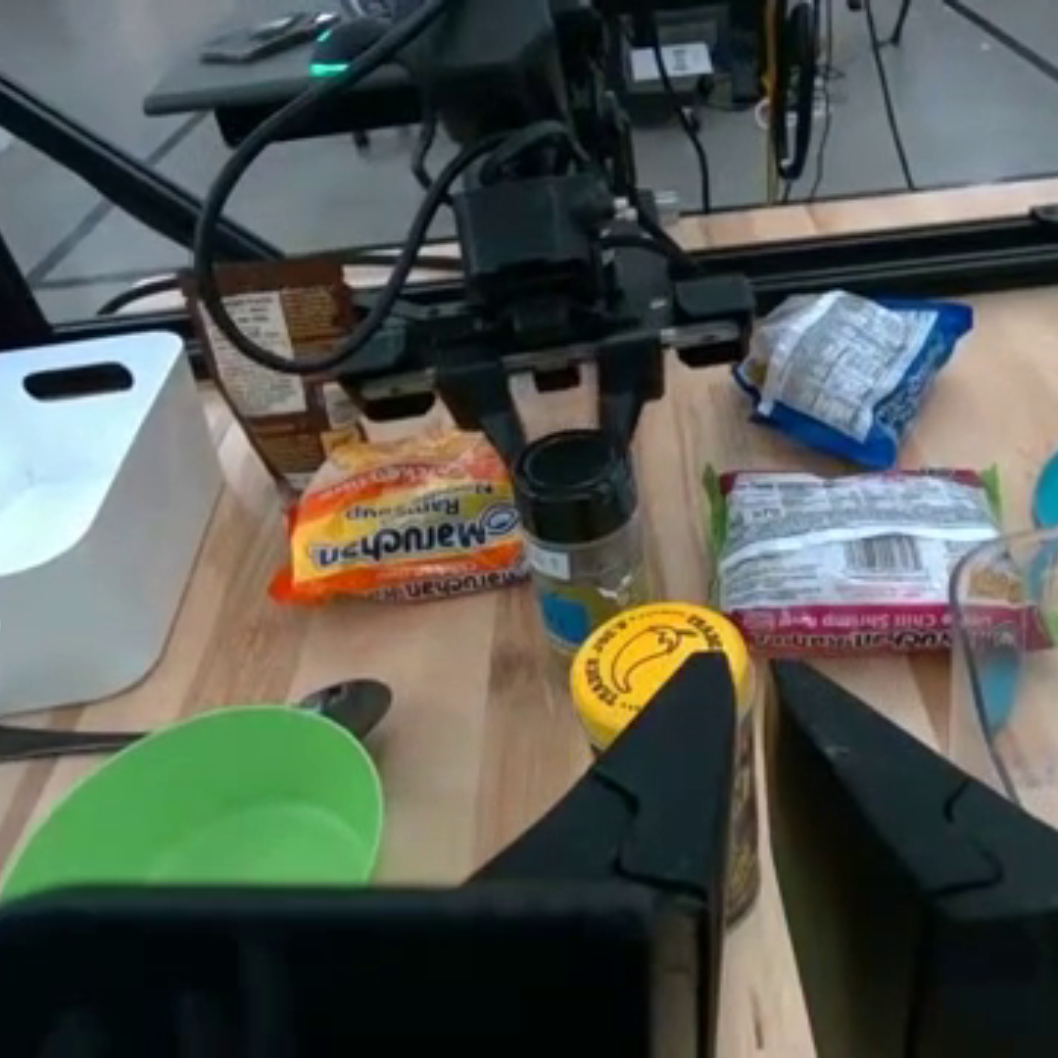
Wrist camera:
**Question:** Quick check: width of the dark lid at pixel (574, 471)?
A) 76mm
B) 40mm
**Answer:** B

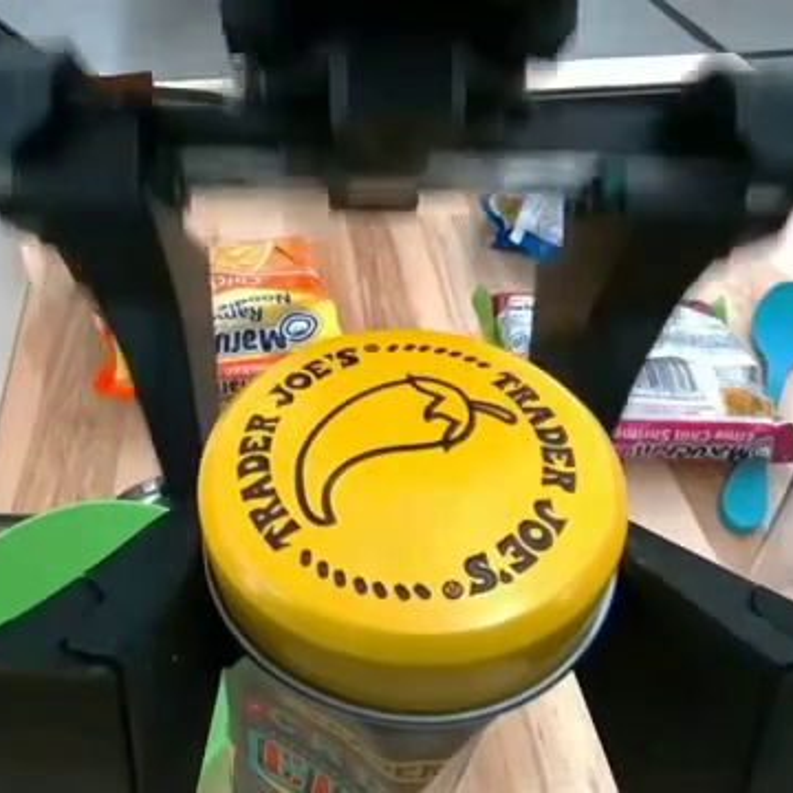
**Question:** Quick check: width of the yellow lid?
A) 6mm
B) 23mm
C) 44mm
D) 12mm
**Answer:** C

